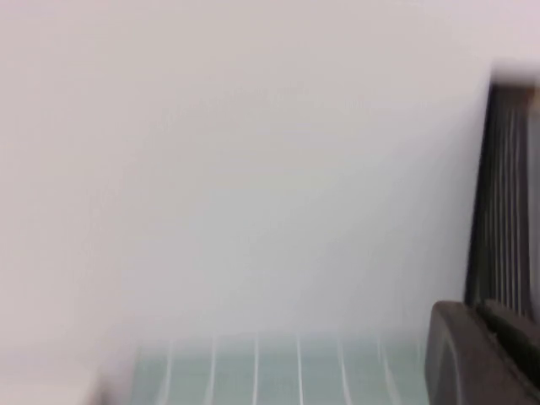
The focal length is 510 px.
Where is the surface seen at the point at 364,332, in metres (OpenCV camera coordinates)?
(0.115, 0.155, 0.642)

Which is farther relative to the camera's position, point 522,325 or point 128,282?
point 128,282

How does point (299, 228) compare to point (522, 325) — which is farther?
point (299, 228)

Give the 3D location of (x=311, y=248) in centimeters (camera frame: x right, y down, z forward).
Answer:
(4.7, 4.9, 60.8)

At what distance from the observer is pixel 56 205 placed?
56.5cm

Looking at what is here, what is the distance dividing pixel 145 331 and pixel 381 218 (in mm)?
314

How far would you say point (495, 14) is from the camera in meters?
0.535

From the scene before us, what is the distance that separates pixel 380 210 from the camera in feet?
1.967

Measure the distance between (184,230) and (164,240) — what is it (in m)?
0.025

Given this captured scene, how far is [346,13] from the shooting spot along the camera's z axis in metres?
0.528

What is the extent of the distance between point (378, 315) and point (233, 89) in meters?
0.327

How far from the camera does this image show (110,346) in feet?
2.063

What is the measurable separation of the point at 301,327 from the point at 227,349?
0.321ft

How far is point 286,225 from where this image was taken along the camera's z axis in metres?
0.596

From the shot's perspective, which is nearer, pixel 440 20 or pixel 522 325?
pixel 522 325

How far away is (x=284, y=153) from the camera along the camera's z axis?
57.0 cm

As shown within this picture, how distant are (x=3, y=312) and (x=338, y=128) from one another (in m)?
0.440

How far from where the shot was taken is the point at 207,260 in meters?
0.602

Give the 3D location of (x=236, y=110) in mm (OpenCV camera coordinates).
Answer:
(-38, -105, 550)

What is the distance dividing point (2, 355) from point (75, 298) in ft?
0.364

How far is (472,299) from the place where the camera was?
1.978ft
